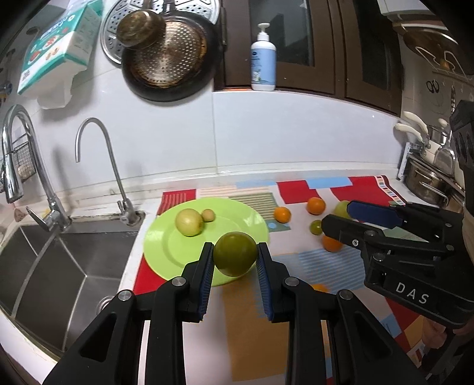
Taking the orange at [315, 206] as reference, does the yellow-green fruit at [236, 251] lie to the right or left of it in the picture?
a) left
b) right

a)

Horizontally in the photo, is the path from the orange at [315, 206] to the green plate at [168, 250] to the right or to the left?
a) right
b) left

b)

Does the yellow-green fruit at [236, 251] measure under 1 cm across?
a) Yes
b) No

b)

